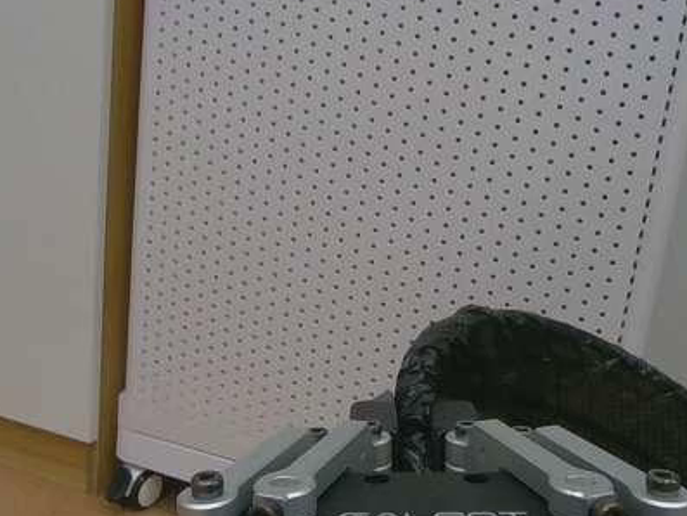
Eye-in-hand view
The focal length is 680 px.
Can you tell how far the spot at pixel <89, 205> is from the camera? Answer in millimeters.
770
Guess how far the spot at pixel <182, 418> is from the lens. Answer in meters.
0.794
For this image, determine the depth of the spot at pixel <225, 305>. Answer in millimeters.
747
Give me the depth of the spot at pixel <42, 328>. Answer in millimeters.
822
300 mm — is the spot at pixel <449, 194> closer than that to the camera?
no
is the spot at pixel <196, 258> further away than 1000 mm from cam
no
